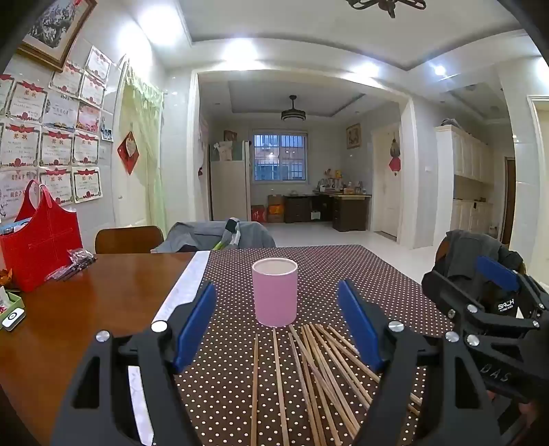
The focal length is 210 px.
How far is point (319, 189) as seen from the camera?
5.039 metres

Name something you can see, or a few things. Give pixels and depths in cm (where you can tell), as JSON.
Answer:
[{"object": "wooden table", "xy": [86, 309]}, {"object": "green box", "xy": [12, 309]}, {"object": "brown polka-dot cloth", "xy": [343, 274]}, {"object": "pink cylindrical cup", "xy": [275, 292], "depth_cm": 33.8}, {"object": "small packet", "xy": [74, 262]}, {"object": "red bag", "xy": [38, 240]}]

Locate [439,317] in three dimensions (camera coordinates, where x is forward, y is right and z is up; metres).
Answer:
(0.313, 0.339, -0.184)

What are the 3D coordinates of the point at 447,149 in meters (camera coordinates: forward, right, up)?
(2.321, 2.706, 1.272)

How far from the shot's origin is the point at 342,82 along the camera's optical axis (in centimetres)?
227.1

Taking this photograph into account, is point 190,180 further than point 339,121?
No

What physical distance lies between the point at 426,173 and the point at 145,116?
12.395 ft

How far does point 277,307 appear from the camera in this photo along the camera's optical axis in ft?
1.131

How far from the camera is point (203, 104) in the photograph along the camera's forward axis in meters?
2.962

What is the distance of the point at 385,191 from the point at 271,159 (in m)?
2.711

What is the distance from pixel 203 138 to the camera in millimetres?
3048

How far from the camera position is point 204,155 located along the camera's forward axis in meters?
3.134

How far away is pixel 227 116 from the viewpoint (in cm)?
405.1

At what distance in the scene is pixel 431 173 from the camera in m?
2.626

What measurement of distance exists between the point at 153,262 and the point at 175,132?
1.997 metres

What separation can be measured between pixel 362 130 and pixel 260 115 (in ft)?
7.506

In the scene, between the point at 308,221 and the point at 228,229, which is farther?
the point at 308,221

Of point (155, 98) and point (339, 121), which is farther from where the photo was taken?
point (339, 121)
